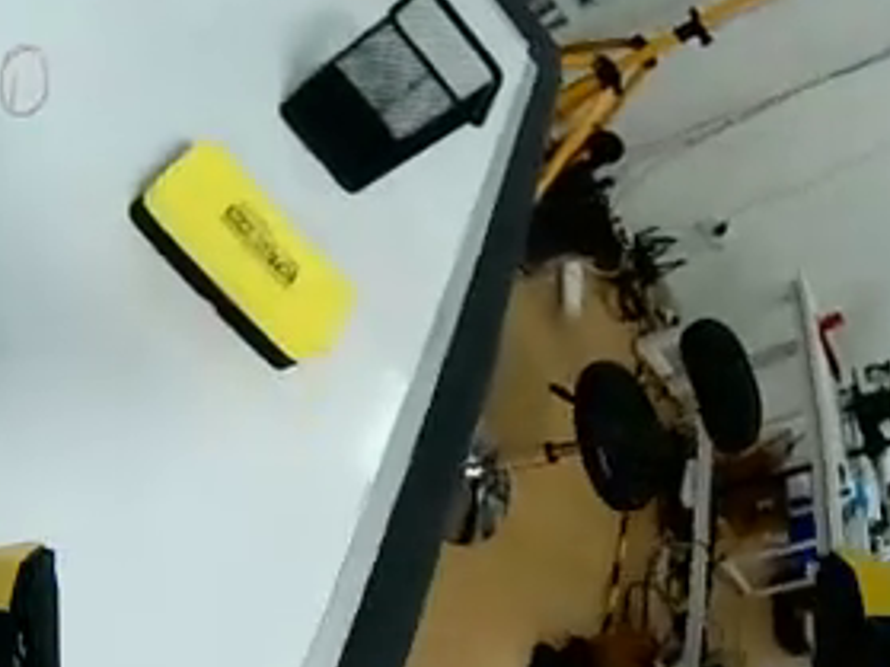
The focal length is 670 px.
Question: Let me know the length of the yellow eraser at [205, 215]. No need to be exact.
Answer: I make the yellow eraser at [205, 215] about 11 cm.

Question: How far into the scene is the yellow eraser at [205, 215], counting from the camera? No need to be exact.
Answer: It's roughly 28 cm from the lens.

